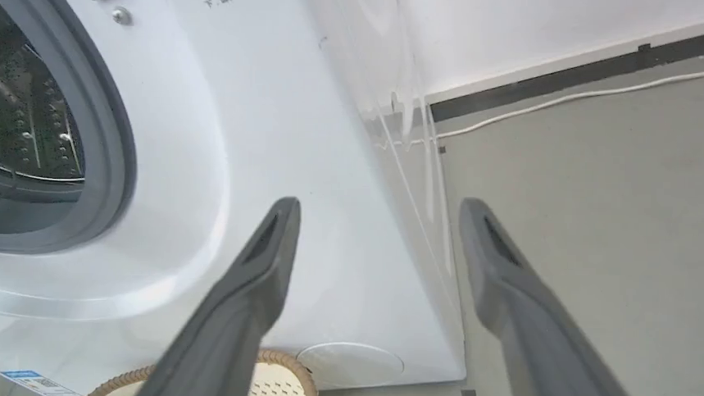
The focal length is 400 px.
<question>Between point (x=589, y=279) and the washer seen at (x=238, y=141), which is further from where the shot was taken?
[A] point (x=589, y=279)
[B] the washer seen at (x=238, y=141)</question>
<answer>A</answer>
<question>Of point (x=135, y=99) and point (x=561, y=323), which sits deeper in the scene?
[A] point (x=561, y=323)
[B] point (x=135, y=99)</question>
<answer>B</answer>
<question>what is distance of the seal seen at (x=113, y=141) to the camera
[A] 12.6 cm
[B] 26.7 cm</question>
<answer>B</answer>
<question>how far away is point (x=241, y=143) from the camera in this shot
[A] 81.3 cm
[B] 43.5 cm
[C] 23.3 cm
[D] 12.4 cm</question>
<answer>C</answer>
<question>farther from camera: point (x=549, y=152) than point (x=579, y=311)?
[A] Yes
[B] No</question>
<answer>A</answer>
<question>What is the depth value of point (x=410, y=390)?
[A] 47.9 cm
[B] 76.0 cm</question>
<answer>A</answer>
